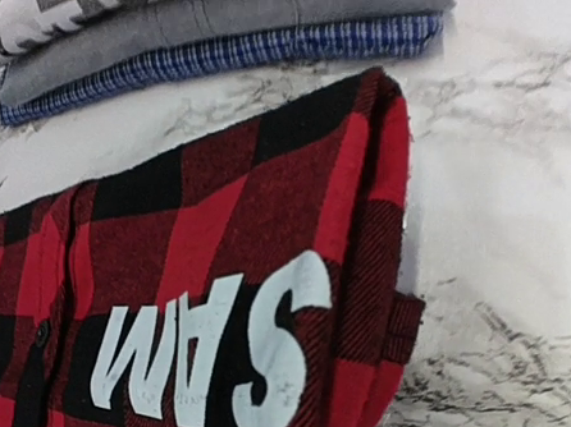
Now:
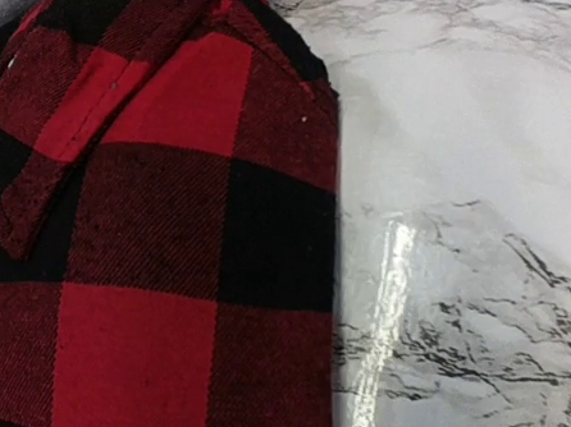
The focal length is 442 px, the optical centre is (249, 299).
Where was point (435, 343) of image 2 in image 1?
[425, 388]
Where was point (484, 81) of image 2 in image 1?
[461, 171]
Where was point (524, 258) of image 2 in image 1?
[489, 321]
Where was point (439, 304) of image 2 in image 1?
[427, 360]
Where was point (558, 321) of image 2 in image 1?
[515, 366]
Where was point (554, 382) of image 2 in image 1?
[513, 410]
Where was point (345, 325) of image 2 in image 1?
hidden
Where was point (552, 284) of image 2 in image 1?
[510, 339]
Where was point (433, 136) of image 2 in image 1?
[420, 225]
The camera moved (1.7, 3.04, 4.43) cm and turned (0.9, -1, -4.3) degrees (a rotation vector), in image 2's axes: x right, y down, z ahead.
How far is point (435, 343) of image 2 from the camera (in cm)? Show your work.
In image 1: (425, 388)
Lens distortion: too large to triangulate
Depth ≈ 11.6 cm
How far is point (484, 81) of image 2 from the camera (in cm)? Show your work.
In image 1: (461, 171)
Lens distortion: too large to triangulate
Depth ≈ 12.5 cm
